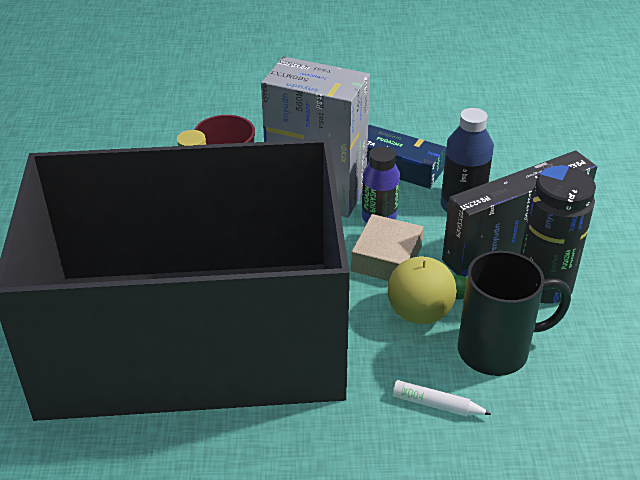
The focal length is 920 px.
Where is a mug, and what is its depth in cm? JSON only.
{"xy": [501, 322], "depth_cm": 86.4}
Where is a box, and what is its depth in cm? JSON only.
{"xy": [321, 114], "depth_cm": 101.8}
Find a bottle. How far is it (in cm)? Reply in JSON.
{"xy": [467, 155], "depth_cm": 104.3}
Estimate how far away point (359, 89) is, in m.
1.011
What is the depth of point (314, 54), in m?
1.397
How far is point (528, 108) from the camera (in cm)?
128.1
